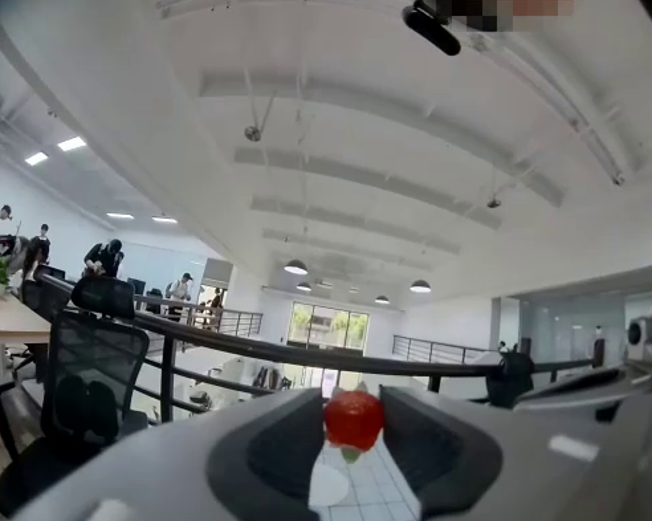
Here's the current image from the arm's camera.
Q: What depth does the camera see the surface at [530, 275] at? Use m.
A: 2.66
Q: For the log: distance between the surface at [257, 145] and the surface at [419, 154]? Use m.
A: 2.53
Q: distance camera the surface at [341, 416]
Use m.
A: 0.08
Q: Say the depth of the surface at [419, 154]. Use m.
A: 2.70
Q: depth from camera for the surface at [257, 145]
Use m.
A: 3.08
